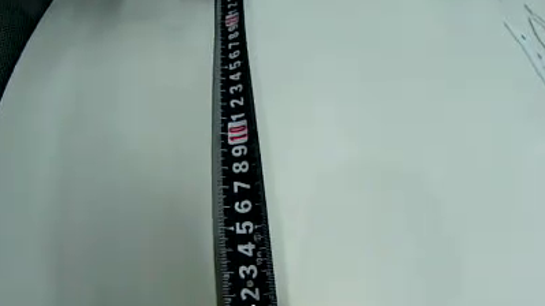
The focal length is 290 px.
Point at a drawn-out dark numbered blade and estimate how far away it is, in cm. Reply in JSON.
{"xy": [243, 256], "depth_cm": 12.2}
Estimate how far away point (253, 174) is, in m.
0.14
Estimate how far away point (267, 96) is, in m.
0.17
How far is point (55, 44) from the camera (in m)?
0.20
